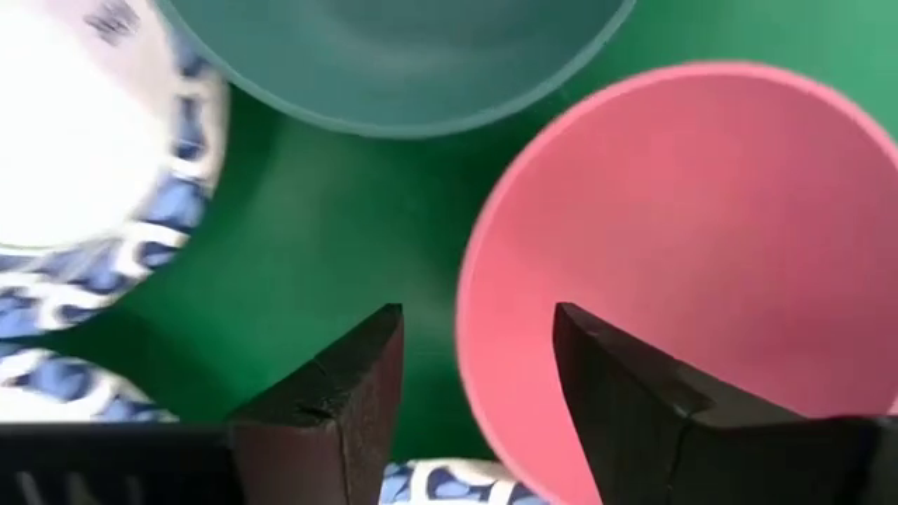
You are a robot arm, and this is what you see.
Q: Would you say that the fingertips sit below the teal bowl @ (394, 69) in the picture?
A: Yes
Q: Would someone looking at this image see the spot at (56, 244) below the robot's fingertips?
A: No
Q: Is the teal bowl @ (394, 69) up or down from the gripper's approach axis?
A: Up
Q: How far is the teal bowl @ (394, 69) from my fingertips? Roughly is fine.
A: 11 cm
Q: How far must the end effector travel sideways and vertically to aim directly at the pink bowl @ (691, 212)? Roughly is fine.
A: Right 9 cm and up 0 cm
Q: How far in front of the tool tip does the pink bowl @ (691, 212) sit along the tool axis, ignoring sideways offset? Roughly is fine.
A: 9 cm
